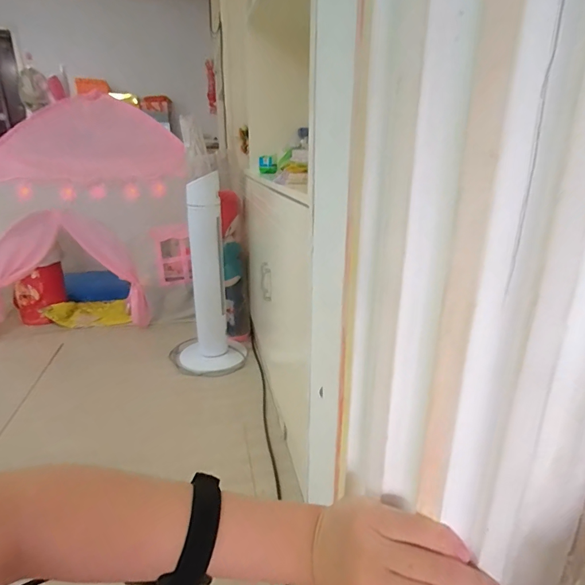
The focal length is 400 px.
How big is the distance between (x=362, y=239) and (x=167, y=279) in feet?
6.55

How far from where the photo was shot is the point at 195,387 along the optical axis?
1.67 meters

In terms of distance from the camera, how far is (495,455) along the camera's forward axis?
21.9 cm

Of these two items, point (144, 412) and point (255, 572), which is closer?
point (255, 572)

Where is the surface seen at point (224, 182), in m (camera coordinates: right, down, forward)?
(-0.406, -0.656, 2.395)

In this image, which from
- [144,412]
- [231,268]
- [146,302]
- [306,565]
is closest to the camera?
[306,565]

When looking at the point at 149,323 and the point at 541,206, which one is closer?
the point at 541,206

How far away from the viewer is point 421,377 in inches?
8.96

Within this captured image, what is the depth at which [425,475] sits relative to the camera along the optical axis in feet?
0.79

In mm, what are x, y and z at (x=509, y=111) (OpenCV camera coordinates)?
(91, -76, 168)

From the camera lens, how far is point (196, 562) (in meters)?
0.28

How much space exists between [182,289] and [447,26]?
2036mm

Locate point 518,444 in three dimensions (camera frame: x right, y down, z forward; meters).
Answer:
(0.120, 0.081, 0.212)

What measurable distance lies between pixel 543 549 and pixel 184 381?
1.63 m

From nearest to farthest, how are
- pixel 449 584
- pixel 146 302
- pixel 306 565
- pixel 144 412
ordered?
pixel 449 584, pixel 306 565, pixel 144 412, pixel 146 302

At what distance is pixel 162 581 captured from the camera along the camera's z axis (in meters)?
0.28

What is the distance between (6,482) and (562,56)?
0.38 metres

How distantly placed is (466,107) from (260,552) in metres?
0.31

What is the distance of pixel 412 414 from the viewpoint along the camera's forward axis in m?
0.24

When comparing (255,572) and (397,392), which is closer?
(397,392)

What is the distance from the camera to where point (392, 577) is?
233mm

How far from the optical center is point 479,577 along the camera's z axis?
23.4 cm

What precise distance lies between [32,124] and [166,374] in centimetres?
127.3
